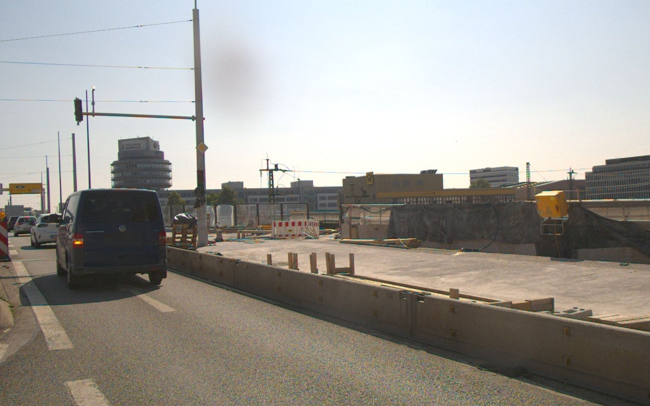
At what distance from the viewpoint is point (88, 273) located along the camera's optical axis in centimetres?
1169

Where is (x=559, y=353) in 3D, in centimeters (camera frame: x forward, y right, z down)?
(548, 207, 128)

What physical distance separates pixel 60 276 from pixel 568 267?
12328 millimetres

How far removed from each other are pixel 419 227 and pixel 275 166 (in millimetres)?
39446

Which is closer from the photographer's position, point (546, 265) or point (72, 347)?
point (72, 347)

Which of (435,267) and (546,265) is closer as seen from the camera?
(546,265)

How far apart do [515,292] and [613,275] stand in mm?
2494

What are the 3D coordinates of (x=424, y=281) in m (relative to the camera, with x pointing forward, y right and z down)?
(13.11, 2.09, 1.59)

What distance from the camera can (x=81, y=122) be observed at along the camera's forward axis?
82.6 feet

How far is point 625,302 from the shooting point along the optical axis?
9788 mm

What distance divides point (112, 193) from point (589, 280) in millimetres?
9333

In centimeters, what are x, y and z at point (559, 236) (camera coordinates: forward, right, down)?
(1718, 652, 88)

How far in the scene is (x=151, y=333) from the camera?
8.14m

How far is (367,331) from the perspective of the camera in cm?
785

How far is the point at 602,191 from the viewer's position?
16238mm

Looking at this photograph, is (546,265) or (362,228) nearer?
(546,265)

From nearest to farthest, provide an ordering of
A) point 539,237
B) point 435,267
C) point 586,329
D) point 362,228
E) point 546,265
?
point 586,329 < point 546,265 < point 435,267 < point 539,237 < point 362,228

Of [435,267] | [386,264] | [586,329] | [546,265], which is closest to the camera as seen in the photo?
[586,329]

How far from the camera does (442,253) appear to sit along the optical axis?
1870 cm

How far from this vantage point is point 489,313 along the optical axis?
6.28 metres

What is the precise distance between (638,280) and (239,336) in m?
8.01

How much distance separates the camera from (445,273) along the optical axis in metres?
14.2

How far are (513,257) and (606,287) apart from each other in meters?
5.17
